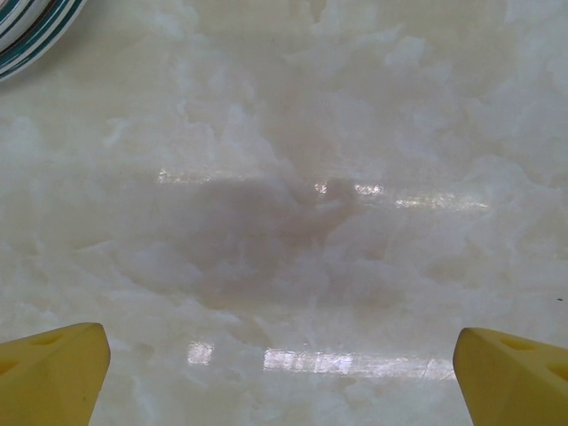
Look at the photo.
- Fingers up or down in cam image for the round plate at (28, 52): up
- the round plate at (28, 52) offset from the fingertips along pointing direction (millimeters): 93
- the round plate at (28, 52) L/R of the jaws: left
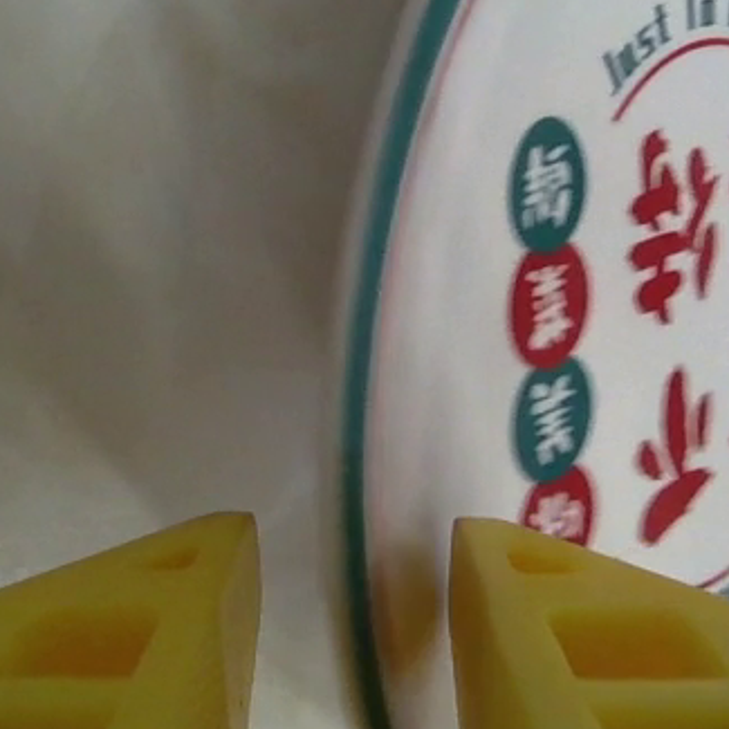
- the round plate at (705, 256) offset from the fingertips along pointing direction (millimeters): 64
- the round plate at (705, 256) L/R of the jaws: right
